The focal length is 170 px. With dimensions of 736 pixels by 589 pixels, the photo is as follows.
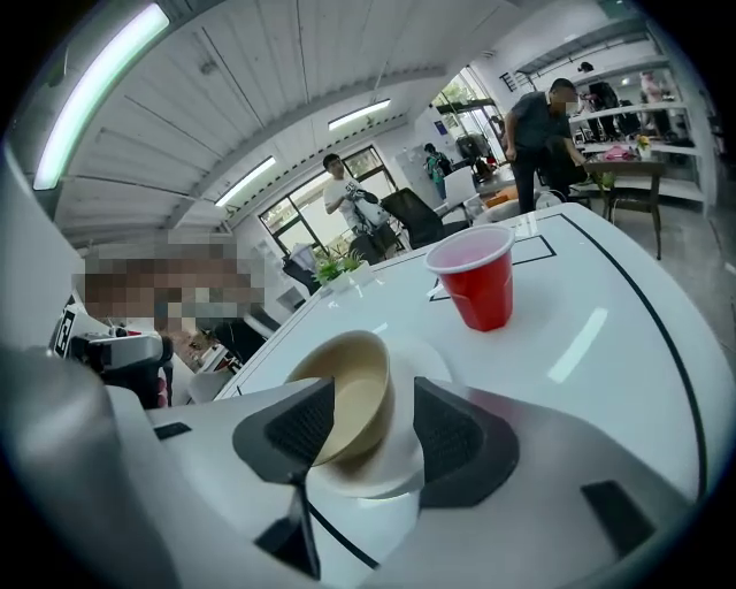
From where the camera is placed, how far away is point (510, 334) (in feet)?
0.40

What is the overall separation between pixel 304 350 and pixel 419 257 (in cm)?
31.3

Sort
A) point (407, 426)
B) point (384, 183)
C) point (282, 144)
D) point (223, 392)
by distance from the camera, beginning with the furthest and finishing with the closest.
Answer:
point (384, 183) → point (282, 144) → point (223, 392) → point (407, 426)

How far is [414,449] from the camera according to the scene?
9.0 centimetres

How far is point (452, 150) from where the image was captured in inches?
144.89

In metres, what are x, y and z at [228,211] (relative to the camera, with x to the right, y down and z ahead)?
(-3.059, -1.828, 2.978)

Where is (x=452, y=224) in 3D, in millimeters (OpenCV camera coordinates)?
(762, -630, 1419)

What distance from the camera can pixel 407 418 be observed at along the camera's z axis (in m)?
0.11

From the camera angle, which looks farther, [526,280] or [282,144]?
[282,144]

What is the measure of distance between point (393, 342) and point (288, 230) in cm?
449.1

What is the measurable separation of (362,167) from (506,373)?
16.096 feet

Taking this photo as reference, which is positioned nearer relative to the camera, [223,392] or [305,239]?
[223,392]

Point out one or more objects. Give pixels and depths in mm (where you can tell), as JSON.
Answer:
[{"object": "white round plate", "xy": [385, 476]}, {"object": "tan round bowl", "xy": [344, 396], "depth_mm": 161}, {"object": "red plastic cup", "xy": [476, 276], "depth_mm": 107}]

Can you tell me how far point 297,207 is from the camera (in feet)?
12.30

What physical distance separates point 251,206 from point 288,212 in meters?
0.89

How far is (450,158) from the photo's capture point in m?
3.73

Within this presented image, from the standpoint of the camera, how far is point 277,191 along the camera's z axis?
3.43m

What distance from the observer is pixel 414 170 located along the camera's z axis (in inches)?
137.93
